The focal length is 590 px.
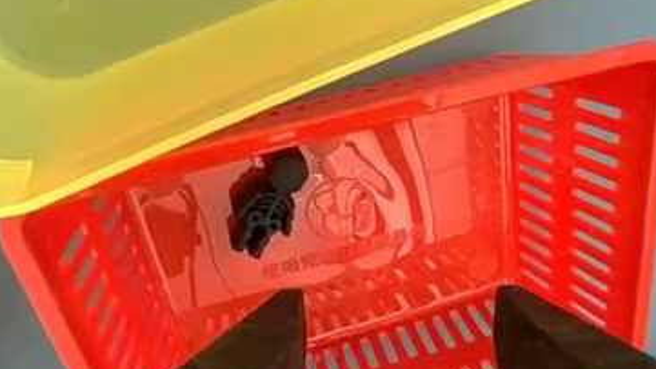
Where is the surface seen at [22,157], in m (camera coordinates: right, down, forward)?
(-0.062, -0.005, 0.123)

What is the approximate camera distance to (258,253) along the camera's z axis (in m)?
0.183

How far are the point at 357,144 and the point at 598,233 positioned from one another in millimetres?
77

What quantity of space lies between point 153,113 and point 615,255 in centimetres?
13.3

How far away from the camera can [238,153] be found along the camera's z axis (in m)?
0.121

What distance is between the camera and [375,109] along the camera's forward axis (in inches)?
4.98

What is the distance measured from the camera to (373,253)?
20.4cm

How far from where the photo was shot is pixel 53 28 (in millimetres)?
155

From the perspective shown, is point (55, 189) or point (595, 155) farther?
point (595, 155)

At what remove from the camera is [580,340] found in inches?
3.17

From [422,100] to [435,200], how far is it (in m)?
0.078

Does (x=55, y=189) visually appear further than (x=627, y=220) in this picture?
No

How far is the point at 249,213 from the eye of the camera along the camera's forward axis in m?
0.179

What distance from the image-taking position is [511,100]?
7.61 inches

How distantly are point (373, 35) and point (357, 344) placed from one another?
127 millimetres

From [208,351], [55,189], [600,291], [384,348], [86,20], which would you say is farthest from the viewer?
[384,348]

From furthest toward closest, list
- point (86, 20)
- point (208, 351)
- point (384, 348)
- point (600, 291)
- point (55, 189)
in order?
point (384, 348) > point (600, 291) > point (86, 20) > point (55, 189) > point (208, 351)

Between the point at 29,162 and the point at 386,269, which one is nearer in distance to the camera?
the point at 29,162

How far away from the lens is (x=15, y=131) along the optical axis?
13.2 cm

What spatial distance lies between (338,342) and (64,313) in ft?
0.357

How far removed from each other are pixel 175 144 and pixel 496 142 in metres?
0.124

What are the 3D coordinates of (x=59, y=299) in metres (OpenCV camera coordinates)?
(-0.057, 0.024, 0.125)

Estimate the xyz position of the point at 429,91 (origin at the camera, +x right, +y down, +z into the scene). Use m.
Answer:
(0.022, -0.020, 0.130)
